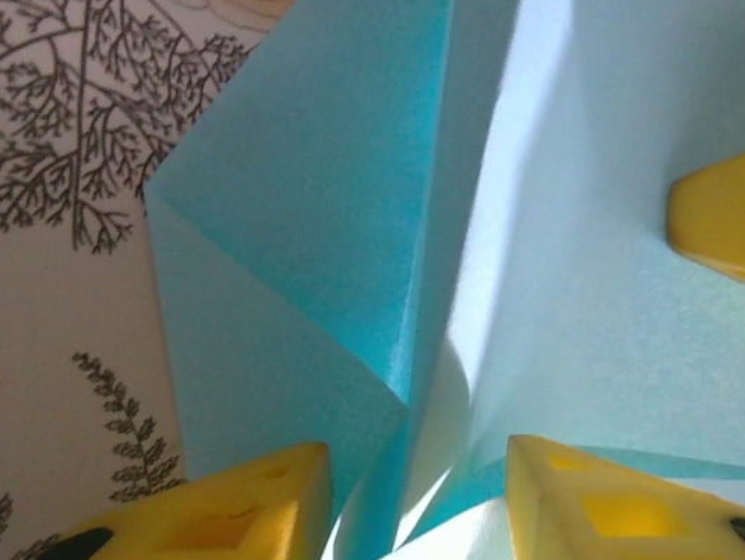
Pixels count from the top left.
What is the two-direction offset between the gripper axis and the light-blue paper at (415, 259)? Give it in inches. left: 0.0 inches and up: 1.1 inches
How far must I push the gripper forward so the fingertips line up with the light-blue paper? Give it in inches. 1.0 inches
